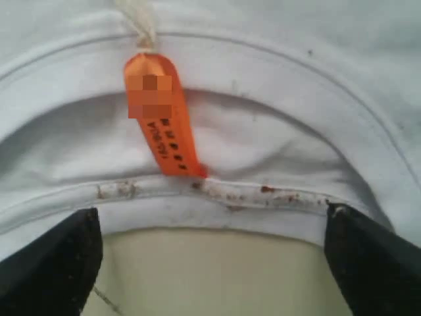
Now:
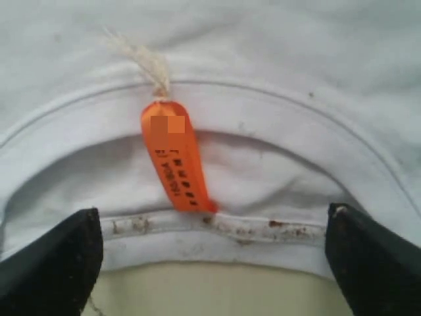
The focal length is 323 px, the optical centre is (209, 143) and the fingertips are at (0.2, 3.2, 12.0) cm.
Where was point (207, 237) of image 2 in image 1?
[196, 203]
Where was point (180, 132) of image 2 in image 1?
[167, 90]
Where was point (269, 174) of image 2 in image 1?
[262, 138]
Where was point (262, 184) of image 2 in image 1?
[254, 148]
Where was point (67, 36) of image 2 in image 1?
out of view
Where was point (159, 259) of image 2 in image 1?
[147, 225]
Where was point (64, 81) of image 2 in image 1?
[38, 30]
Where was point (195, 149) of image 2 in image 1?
[183, 108]
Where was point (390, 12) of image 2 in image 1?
out of view
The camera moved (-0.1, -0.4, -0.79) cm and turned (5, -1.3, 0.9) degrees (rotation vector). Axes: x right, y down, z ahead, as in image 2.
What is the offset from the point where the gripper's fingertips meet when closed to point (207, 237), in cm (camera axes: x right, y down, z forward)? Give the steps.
Same point in image 1: (196, 203)
Lens distortion: small
With the camera's turn undone = (196, 203) rotated by (-5, 1.3, -0.9) degrees = (204, 233)
Shift in y = 233 - 237 = -4 px, too small to triangulate
Estimated depth ~ 13.6 cm
Right of the camera = (x - centre x) * depth / focal length = (207 - 209) * 13.6 / 323 = -0.1 cm
Down from the camera = (y - centre y) * depth / focal length = (237 - 143) * 13.6 / 323 = 4.0 cm
From the fingertips = (right, down, depth) - fingertips = (-0.1, 4.0, 13.6) - (0.2, 3.2, 12.0) = (-0.3, 0.8, 1.6) cm
If I closed now, would that point be between the fingertips? maybe
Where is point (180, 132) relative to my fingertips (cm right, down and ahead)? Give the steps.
Same point in image 1: (167, 90)
Lens distortion: small
With the camera's turn undone = (167, 90) rotated by (-5, 1.3, -0.9) degrees = (174, 119)
Shift in y = 119 - 132 = -13 px
Pixels from centre = 119 - 143 = -24 px
Depth = (focal length * move down - pixels from centre * move ahead) / shift = (323 * (-0.4) - (-24) * (-0.79)) / (-13) = (-129.2 - 18.96) / (-13) = -148.16 / (-13) = 11.4 cm
Right of the camera = (x - centre x) * depth / focal length = (180 - 209) * 11.4 / 323 = -1.0 cm
Down from the camera = (y - centre y) * depth / focal length = (132 - 143) * 11.4 / 323 = -0.4 cm
From the fingertips = (right, down, depth) - fingertips = (-1.0, -0.4, 11.4) - (0.2, 3.2, 12.0) = (-1.2, -3.6, -0.6) cm
If I closed now, would that point be between the fingertips? no
